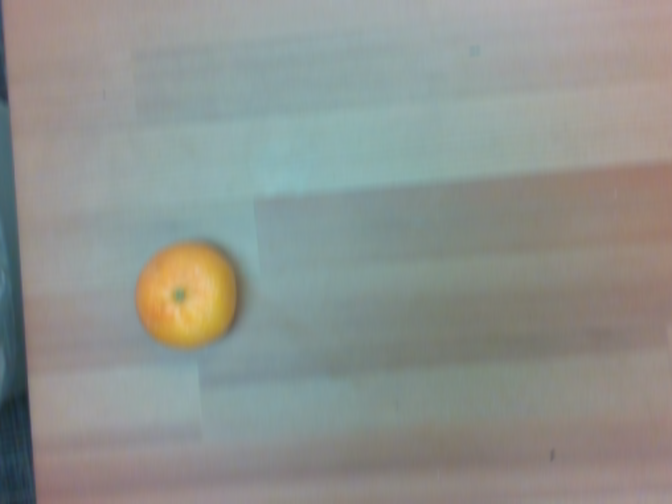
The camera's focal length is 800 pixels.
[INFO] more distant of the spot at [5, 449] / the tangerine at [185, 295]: spot at [5, 449]
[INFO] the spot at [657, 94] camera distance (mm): 447
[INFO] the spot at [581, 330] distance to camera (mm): 444
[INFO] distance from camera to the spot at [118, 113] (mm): 445
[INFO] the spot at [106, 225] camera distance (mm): 444
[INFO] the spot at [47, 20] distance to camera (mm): 446
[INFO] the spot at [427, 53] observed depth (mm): 446
